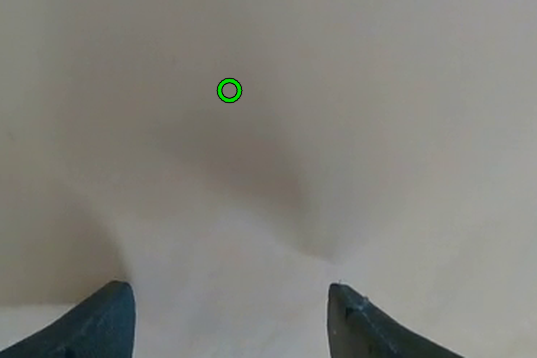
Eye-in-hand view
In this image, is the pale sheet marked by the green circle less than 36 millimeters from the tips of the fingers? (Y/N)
N
